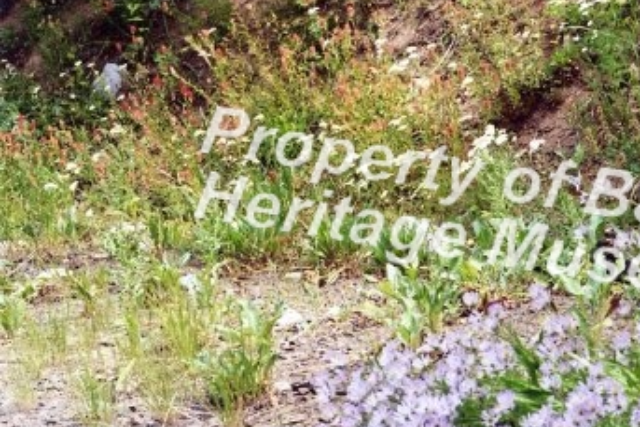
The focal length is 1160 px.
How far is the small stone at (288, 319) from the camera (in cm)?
473.0
